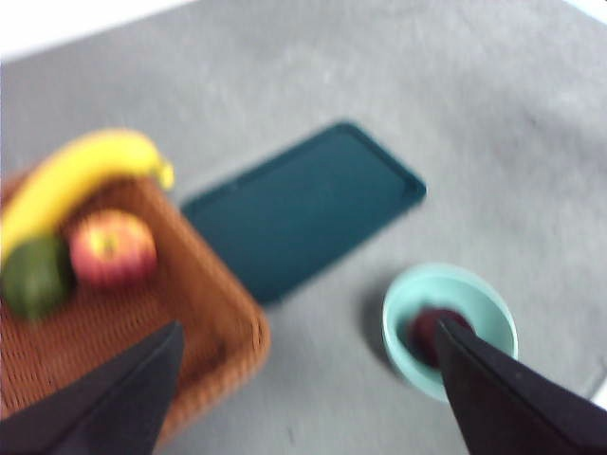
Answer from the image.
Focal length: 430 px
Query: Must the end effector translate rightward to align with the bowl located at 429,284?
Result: Yes
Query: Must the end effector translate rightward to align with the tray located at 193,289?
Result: No
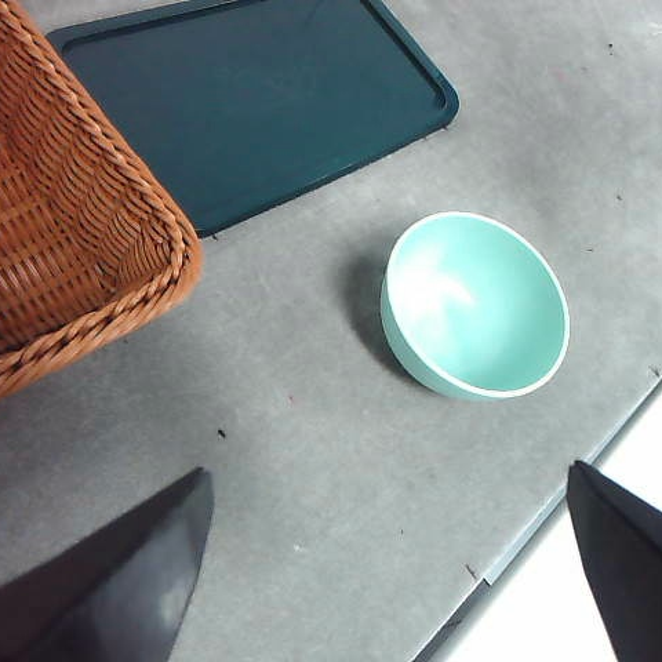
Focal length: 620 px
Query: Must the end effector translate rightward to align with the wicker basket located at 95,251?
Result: No
